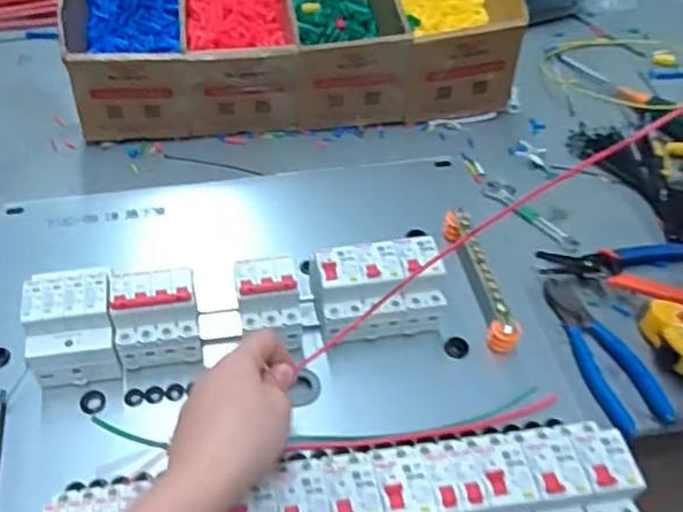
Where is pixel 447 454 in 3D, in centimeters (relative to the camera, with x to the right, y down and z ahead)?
(7.5, 14.5, 49.2)

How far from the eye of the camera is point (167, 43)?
906mm

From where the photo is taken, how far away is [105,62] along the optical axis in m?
0.736

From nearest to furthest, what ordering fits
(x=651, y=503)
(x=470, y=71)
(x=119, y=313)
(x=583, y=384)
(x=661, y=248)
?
1. (x=119, y=313)
2. (x=583, y=384)
3. (x=661, y=248)
4. (x=470, y=71)
5. (x=651, y=503)

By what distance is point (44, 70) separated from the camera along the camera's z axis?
2.861ft

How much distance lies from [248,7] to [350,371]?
0.537 m

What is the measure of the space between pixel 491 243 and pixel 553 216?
9.7 centimetres

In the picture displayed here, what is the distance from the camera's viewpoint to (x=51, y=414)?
0.550m

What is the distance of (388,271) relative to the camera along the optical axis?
0.593 meters

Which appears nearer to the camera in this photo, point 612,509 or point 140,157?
point 612,509

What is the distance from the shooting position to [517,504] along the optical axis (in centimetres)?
46.9

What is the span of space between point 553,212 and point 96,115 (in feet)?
1.735

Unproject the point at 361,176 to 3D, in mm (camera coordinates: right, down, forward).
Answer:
(20, -90, 791)

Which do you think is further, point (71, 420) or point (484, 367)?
point (484, 367)

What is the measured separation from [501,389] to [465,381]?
0.102 ft

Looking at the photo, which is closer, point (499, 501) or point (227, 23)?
point (499, 501)

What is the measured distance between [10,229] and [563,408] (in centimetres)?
57.2

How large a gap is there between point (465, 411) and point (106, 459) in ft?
1.052

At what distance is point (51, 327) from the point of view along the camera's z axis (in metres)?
0.538

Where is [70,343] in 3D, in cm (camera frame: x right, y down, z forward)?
(-23.0, 7.4, 54.2)

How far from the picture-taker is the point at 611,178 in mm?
815

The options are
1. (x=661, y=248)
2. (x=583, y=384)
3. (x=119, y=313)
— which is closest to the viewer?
(x=119, y=313)

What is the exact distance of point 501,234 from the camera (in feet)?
2.406
